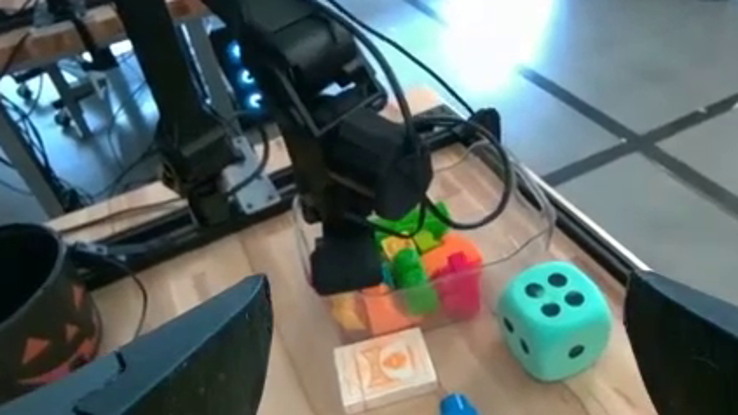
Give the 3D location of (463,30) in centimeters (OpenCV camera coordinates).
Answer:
(53.9, -100.8, 320.0)

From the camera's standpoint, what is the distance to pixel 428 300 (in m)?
0.56

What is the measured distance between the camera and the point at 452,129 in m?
0.85

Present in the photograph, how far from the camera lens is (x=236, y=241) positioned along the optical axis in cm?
76.6

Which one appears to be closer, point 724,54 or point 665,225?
point 665,225

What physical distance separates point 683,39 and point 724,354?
10.458 ft

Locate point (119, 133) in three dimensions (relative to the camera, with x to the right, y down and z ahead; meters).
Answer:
(-1.171, -0.351, 2.761)

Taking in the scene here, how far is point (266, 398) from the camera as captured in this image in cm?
57.4

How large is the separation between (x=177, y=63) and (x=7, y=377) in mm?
345

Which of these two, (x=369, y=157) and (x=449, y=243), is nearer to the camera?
(x=369, y=157)

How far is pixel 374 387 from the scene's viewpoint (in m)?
0.54

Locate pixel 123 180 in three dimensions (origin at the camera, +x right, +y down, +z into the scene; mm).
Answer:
(-1022, -113, 2443)

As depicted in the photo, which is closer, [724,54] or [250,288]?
[250,288]

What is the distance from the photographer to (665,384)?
90 millimetres

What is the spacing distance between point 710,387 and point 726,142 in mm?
2425

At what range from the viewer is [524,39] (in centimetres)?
300.7

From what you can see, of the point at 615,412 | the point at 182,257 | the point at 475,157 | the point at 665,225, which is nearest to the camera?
the point at 615,412

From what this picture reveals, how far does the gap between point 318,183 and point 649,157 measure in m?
1.96

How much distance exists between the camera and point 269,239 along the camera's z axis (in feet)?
2.49

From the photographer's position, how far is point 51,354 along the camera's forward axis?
1.872 ft

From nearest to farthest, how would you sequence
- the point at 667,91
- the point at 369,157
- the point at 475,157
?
the point at 369,157 < the point at 475,157 < the point at 667,91

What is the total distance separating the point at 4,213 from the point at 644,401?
265.6 centimetres

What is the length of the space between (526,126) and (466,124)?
1.68m
